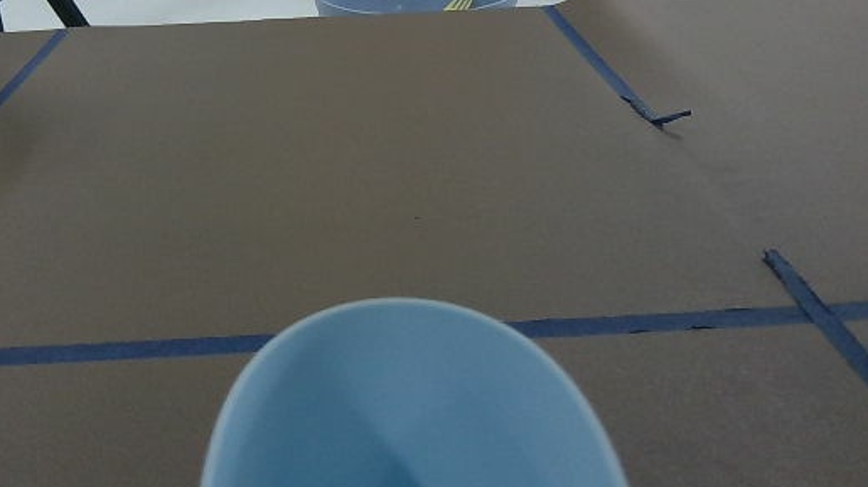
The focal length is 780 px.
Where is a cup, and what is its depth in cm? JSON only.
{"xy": [415, 423], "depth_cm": 19.1}
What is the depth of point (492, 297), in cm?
31.3
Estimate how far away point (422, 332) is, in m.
0.186
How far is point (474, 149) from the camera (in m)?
0.427
